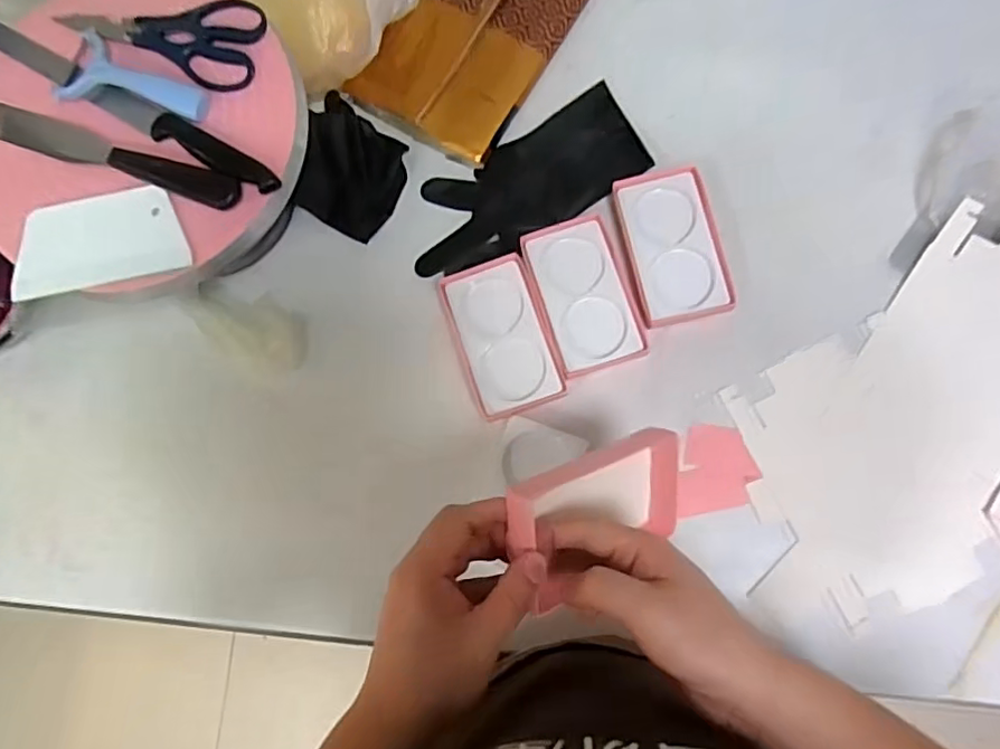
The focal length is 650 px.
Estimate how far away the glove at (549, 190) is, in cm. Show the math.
Edge pixels: (414, 268), (640, 138)
Physical span ≈ 26.4 cm
Apparent span = sqrt((640 - 414)^2 + (268 - 138)^2) = 261 px
Depth = focal length * physical span / apparent span = 650 * 26.4 / 261 = 65.7 cm
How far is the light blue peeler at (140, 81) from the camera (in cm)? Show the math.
Edge pixels: (79, 65), (201, 121)
Physical span ≈ 11.2 cm
Apparent span = sqrt((201 - 79)^2 + (121 - 65)^2) = 134 px
Depth = focal length * physical span / apparent span = 650 * 11.2 / 134 = 54.3 cm
